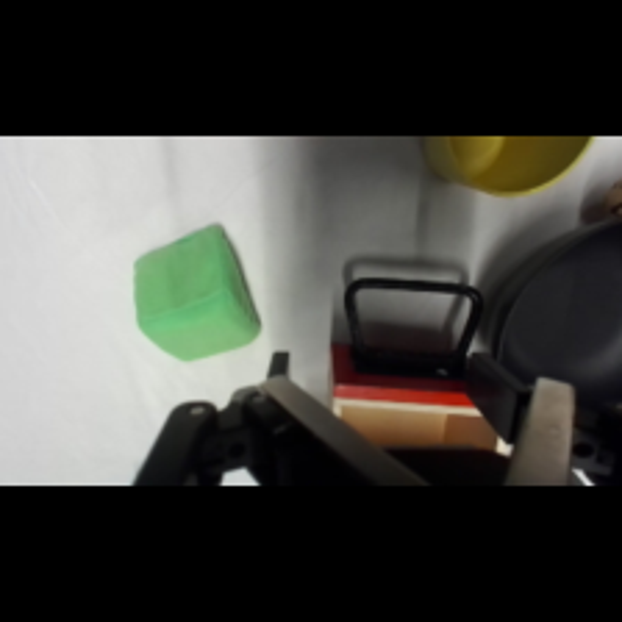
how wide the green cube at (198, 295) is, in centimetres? about 8.7 centimetres
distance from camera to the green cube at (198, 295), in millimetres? about 248 millimetres
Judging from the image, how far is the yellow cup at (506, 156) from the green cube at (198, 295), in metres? about 0.245 metres
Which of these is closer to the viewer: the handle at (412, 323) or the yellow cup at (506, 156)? the yellow cup
